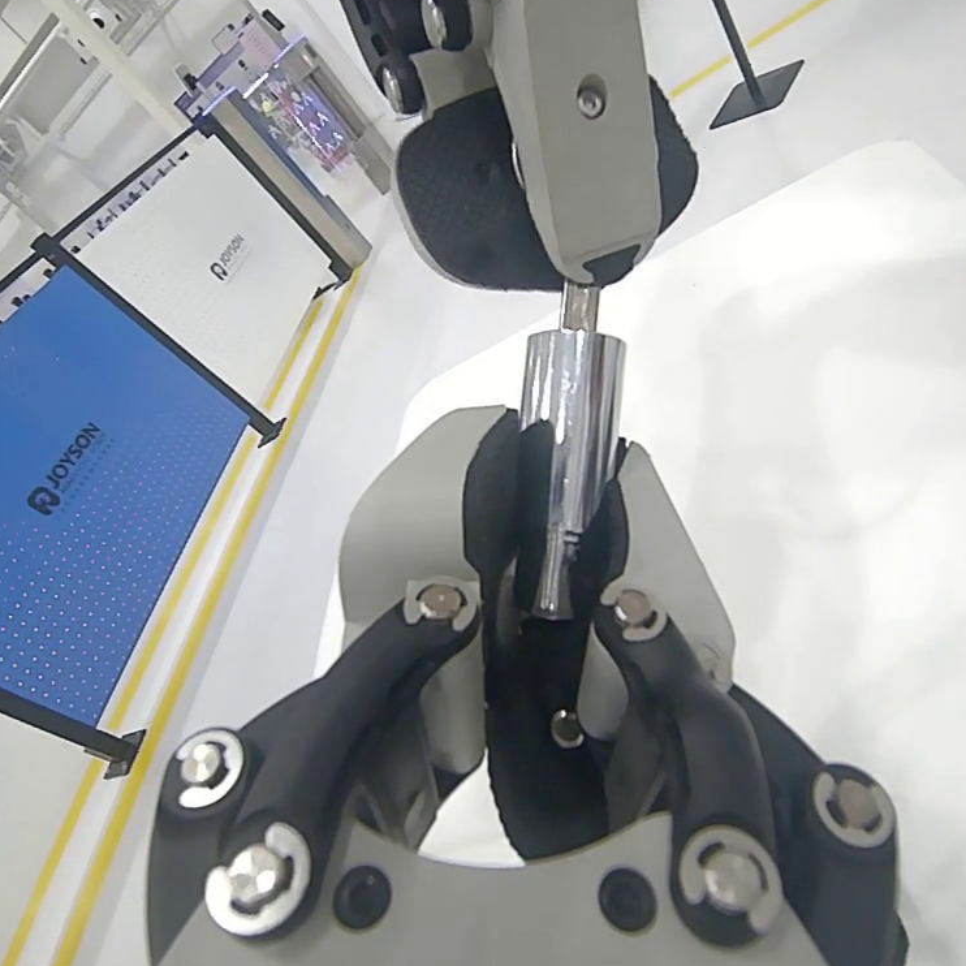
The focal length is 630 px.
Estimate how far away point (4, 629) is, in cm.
179.4
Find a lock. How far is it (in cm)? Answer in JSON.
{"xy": [569, 410], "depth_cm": 10.8}
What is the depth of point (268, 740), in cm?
7.5
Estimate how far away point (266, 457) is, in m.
2.858
